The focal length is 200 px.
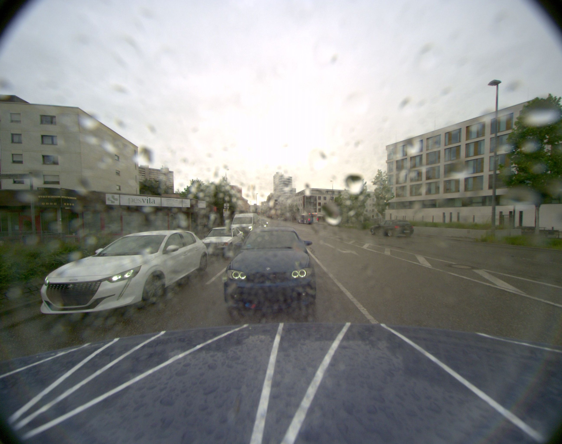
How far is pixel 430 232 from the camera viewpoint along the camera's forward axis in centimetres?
1661

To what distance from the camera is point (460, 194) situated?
39068mm

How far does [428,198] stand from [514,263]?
145 feet

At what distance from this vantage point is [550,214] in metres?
31.2

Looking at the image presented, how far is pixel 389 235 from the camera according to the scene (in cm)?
1818

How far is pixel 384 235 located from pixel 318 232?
28.2 ft

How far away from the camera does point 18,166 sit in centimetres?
2666

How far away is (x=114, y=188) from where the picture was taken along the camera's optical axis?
34.9 m

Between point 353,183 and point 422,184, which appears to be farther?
point 422,184

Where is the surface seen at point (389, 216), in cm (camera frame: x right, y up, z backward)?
(2774, 197, -5113)

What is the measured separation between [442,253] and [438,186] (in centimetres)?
4315

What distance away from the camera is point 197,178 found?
4526cm

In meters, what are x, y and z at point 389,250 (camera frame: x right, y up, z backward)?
(5.58, -1.38, -10.21)

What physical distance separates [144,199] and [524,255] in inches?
947

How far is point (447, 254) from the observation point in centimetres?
900

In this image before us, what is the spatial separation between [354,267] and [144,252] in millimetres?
6474

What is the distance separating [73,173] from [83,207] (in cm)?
2091

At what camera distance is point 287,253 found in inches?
177

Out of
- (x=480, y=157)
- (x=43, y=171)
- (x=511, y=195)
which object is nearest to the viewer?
(x=511, y=195)

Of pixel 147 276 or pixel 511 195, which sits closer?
pixel 147 276

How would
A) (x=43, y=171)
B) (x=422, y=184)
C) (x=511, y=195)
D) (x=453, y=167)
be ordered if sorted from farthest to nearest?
(x=422, y=184), (x=453, y=167), (x=43, y=171), (x=511, y=195)

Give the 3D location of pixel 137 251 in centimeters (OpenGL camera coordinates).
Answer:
(-390, -73, -533)

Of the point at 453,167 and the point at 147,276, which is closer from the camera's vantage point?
the point at 147,276
